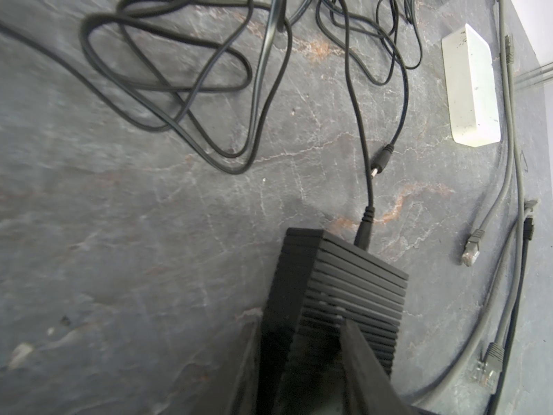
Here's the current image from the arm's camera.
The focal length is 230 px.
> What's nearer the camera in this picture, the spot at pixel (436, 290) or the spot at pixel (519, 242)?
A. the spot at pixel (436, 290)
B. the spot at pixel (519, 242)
A.
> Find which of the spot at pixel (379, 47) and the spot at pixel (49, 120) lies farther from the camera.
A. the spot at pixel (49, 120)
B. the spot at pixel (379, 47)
B.
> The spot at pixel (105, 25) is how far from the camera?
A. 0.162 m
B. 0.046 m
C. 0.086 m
C.
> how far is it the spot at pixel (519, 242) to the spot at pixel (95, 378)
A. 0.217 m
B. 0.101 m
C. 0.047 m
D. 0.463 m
D.
